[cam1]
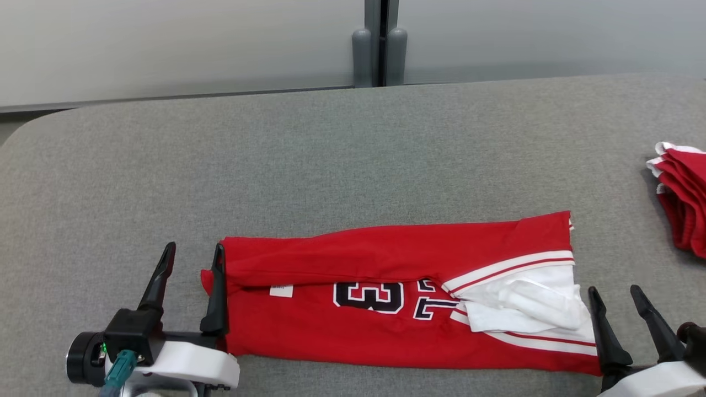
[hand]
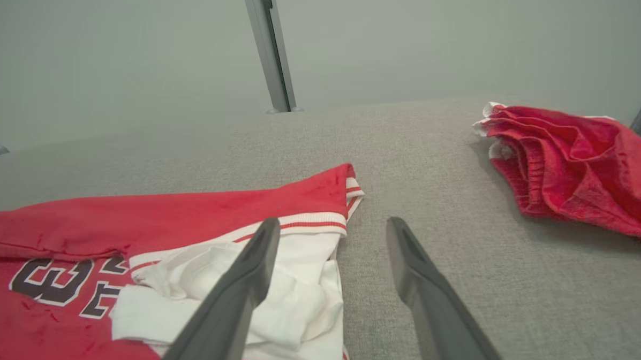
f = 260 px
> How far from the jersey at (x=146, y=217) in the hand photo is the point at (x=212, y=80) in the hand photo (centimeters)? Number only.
61.1
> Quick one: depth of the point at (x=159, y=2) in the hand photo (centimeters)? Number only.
62.7
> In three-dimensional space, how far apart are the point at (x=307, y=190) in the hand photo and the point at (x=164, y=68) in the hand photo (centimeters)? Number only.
71.3
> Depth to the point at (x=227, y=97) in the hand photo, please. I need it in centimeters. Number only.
76.0
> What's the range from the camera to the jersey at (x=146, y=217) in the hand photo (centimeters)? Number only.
22.0
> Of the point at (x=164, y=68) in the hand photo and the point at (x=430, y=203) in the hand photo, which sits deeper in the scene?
point at (x=164, y=68) in the hand photo
